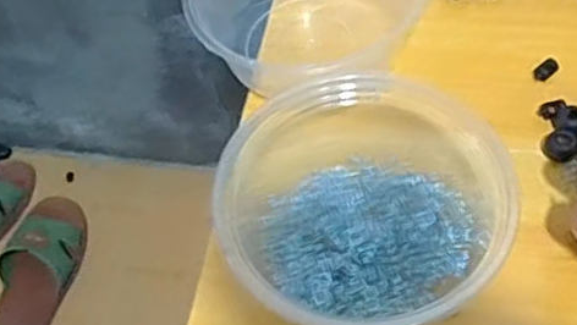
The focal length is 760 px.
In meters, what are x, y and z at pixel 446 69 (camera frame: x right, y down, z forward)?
(0.098, -0.058, 0.466)

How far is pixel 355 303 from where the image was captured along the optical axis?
1.179ft

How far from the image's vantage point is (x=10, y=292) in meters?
0.950

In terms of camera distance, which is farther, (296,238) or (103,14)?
(103,14)

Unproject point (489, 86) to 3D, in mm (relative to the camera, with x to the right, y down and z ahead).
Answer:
(122, -46, 457)

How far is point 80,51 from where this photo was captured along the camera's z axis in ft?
2.957

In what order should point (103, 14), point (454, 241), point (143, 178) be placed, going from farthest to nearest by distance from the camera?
point (143, 178) → point (103, 14) → point (454, 241)

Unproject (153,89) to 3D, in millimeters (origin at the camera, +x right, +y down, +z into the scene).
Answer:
(-169, -91, 951)

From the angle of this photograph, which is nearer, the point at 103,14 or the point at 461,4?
the point at 461,4

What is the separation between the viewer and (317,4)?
19.97 inches

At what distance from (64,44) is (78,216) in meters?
0.243

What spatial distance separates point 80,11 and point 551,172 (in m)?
0.597

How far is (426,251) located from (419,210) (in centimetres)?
2.2

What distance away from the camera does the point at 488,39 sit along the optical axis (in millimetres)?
479

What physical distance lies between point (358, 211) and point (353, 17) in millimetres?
162

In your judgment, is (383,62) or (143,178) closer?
(383,62)

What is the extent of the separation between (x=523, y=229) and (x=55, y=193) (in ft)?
2.531

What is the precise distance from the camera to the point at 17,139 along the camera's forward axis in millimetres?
1094

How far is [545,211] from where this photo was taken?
402 millimetres

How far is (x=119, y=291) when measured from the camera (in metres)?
0.975

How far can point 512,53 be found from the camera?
0.470 m

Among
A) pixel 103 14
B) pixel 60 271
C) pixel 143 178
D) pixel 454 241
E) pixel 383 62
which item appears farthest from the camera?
pixel 143 178

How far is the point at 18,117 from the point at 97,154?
0.376ft
